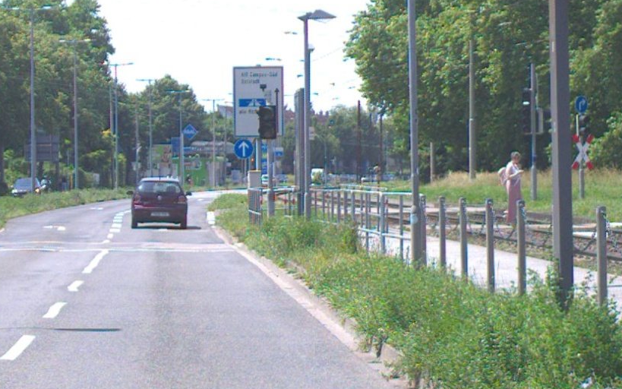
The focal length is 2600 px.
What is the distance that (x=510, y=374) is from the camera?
15873 millimetres

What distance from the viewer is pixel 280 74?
254 feet

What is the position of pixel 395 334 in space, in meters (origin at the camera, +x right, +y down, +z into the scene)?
(0.74, 1.21, 22.70)

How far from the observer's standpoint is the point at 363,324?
25988 mm

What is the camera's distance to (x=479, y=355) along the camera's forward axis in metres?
16.5

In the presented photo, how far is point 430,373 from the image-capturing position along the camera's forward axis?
18.7 meters

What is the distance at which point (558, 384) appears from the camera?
15.0 metres

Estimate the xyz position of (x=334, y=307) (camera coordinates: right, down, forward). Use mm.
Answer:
(275, 1319, 30686)

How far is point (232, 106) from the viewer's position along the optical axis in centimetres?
7732

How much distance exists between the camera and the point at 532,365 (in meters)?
15.9

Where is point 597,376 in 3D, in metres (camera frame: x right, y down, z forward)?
(1.60, 1.01, 14.60)

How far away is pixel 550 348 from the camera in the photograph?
53.7ft
